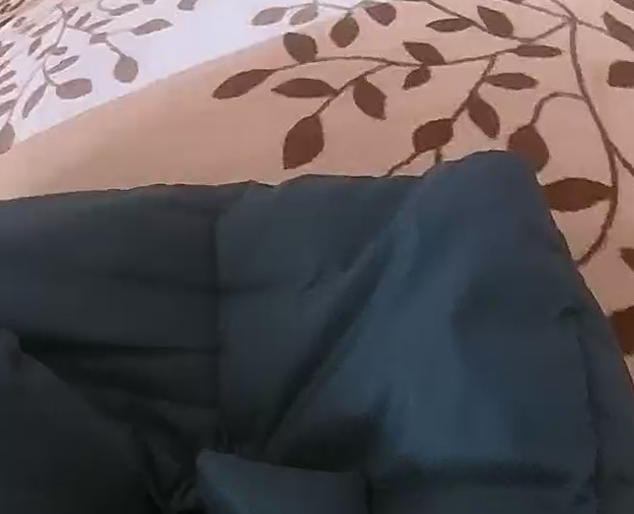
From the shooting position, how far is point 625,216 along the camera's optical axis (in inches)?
7.98

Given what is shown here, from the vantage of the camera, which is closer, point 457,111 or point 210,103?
point 457,111

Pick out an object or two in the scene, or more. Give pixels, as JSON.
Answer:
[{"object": "jacket", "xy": [183, 386]}]

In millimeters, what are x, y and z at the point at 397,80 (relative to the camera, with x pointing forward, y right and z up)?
(280, 40, 84)

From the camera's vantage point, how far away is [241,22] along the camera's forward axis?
357 millimetres

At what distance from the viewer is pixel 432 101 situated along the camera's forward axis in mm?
263

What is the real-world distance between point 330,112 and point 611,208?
0.128 meters

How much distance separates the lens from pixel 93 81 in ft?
1.187

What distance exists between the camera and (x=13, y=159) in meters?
0.330

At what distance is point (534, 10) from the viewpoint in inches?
11.79

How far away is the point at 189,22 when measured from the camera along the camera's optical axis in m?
0.378

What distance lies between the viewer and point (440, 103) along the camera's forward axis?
26.2cm

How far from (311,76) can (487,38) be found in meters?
0.092

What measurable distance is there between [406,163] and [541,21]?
134 mm

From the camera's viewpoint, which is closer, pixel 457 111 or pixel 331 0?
pixel 457 111

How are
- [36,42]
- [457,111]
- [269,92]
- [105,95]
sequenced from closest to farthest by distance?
[457,111]
[269,92]
[105,95]
[36,42]

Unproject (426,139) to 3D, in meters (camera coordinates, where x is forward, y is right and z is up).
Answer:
(0.248, 0.046, 0.049)

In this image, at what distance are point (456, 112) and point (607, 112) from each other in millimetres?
68
